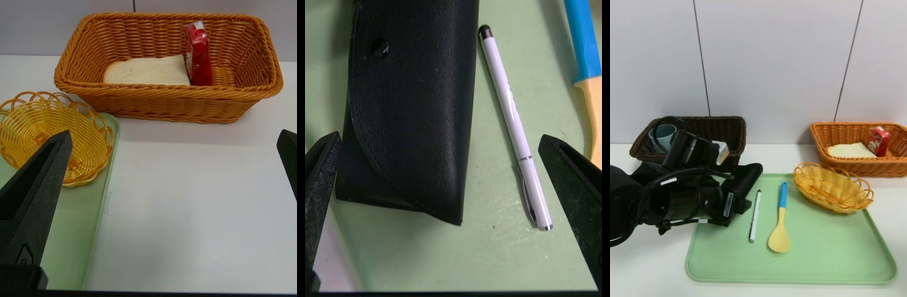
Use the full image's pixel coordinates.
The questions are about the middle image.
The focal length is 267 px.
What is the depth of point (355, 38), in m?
0.140
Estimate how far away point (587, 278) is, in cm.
17.5
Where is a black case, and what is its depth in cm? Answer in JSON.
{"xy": [411, 107], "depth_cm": 13.5}
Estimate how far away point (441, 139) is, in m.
0.135
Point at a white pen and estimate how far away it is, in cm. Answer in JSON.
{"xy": [514, 123], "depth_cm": 17.5}
